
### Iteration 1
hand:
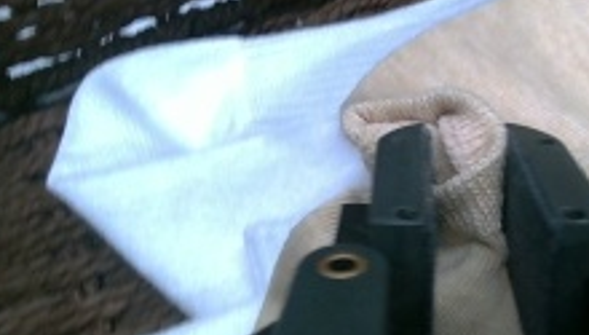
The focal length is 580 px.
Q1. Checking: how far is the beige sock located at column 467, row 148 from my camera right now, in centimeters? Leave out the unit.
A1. 10.1

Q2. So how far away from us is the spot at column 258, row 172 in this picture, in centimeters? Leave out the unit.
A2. 14.2

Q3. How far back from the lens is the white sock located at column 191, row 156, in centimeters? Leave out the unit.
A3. 14.7


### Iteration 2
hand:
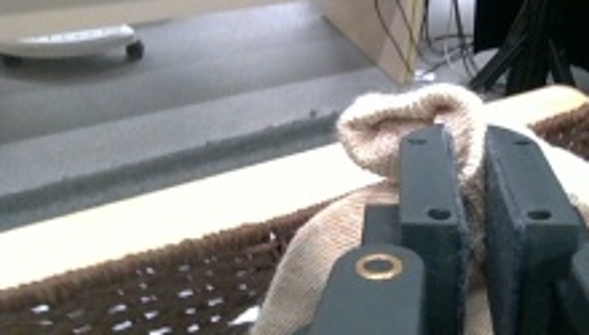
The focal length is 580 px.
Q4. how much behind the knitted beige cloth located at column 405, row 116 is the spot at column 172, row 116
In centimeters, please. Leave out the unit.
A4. 156.1

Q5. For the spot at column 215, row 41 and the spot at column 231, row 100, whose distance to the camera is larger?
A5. spot at column 215, row 41

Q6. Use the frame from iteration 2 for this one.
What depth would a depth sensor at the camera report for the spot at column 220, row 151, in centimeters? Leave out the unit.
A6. 154.5

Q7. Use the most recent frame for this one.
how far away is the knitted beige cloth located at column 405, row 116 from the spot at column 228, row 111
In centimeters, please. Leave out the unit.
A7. 159.9


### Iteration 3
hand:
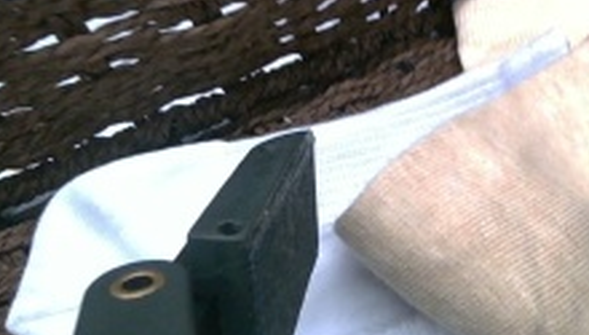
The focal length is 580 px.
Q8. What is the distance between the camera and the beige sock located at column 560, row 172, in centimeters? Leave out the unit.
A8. 11.6

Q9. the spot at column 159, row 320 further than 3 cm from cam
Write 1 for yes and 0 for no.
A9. 1

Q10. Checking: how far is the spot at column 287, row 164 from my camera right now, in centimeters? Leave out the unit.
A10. 9.6


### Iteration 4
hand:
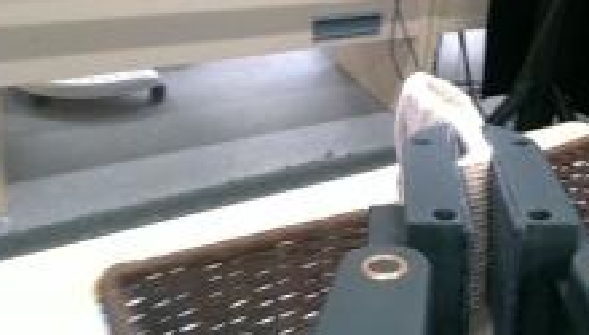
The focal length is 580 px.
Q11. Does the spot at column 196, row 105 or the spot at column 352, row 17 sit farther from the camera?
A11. spot at column 196, row 105

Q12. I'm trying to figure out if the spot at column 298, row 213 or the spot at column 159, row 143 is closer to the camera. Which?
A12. spot at column 298, row 213

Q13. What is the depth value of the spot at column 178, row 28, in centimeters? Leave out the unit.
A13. 145.3


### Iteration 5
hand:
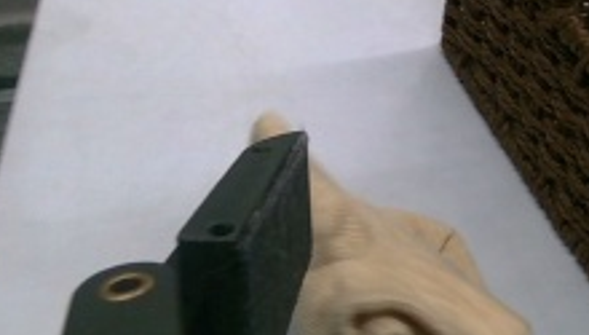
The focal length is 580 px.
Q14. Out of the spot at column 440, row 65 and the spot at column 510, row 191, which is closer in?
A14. spot at column 510, row 191

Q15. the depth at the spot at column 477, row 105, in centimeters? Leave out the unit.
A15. 26.3

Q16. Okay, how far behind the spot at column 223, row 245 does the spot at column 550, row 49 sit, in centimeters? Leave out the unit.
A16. 12.6

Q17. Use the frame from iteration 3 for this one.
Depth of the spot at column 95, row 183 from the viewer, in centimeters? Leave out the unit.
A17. 15.4

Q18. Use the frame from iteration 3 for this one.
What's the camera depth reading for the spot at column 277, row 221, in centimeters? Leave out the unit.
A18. 8.5

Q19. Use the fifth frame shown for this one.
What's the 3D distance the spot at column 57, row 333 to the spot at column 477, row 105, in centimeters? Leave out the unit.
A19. 18.9

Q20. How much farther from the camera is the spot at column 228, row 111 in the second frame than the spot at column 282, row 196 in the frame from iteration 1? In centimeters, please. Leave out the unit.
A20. 155.7

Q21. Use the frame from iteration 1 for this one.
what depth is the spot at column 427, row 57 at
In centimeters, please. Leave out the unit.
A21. 12.4

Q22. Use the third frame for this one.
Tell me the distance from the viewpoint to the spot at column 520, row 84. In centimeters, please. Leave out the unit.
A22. 13.0

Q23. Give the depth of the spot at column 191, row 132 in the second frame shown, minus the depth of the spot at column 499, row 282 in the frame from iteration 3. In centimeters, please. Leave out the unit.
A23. 150.7

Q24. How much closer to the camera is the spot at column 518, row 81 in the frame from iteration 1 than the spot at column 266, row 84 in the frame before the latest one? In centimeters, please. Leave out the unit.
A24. 201.8

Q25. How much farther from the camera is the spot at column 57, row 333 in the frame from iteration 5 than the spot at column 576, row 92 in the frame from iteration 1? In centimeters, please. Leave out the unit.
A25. 7.6

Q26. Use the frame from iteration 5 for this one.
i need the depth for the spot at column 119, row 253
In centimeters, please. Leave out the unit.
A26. 22.1

